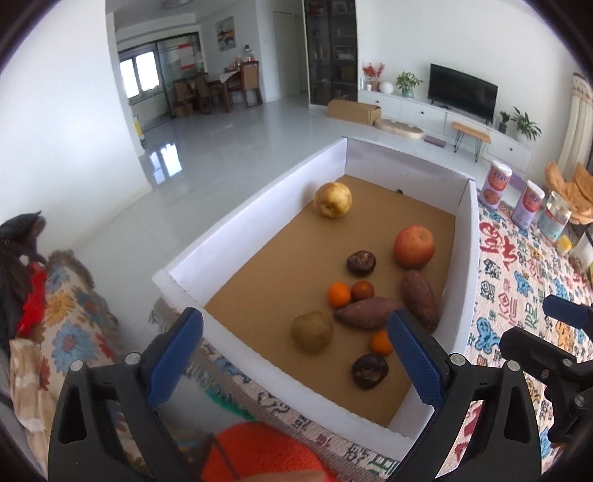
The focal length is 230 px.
**What's the distance from my viewpoint to the surface at x=191, y=425 (mm)? Leave out the unit.**
568

**In this image, is the surface at x=189, y=207 over 2000 mm away from the camera? Reply YES or NO.**
NO

**Guess how far the surface at x=163, y=344 is from the lens. In mm, please. Leave out the unit.**
70

